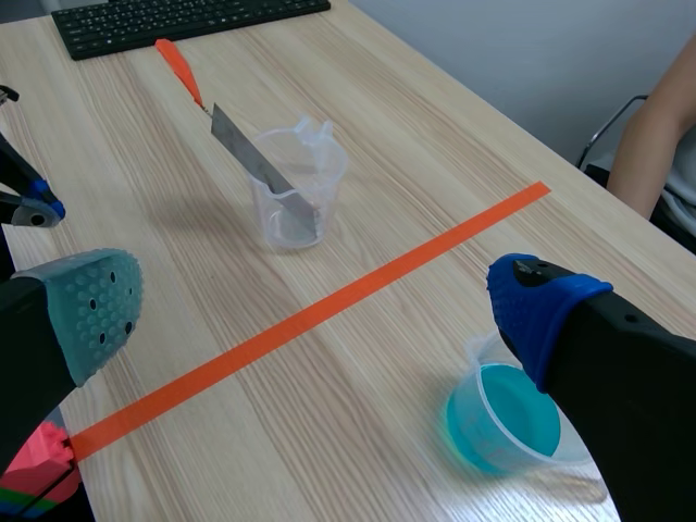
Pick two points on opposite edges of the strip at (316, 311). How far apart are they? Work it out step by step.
Real size ≈ 52.9 cm
Endpoints: (74, 450), (541, 183)
Size in pixels = √((541 − 74)² + (450 − 183)²) = 538 px
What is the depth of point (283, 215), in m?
0.375
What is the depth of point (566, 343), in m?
0.088
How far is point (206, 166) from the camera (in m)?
0.483
